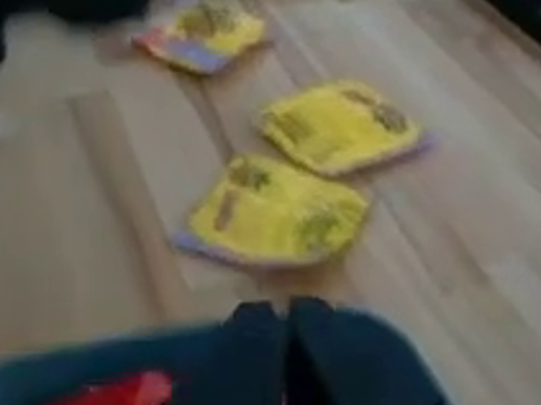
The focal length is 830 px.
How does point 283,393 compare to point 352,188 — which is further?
point 352,188

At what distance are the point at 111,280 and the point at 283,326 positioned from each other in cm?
29.0

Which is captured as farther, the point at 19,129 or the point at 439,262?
the point at 19,129

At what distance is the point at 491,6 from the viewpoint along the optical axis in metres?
0.626

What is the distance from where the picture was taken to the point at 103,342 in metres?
0.270

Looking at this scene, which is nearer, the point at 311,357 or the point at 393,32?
the point at 311,357

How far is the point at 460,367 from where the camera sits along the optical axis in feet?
1.172

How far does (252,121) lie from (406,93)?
0.103 metres

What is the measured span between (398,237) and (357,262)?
0.098ft

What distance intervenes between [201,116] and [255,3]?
0.507 feet

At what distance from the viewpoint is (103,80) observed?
0.508 metres

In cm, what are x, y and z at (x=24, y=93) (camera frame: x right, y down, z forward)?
(-14.9, -6.6, 49.1)

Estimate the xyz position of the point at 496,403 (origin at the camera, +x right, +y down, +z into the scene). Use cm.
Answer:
(8.8, 8.0, 34.4)

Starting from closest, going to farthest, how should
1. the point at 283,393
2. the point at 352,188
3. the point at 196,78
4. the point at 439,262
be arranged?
1. the point at 283,393
2. the point at 439,262
3. the point at 352,188
4. the point at 196,78

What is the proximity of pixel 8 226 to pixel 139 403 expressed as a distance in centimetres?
17.1

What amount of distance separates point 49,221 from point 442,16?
33.9 centimetres

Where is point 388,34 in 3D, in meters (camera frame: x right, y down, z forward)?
(0.079, -0.115, 0.583)

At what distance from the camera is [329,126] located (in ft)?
1.548

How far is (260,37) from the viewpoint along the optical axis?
557 millimetres

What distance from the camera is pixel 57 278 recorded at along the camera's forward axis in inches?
14.74

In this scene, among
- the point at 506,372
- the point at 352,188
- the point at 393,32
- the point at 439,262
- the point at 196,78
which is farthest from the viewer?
the point at 393,32

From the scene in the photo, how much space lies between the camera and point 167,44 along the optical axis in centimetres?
53.6

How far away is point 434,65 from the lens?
0.553 meters
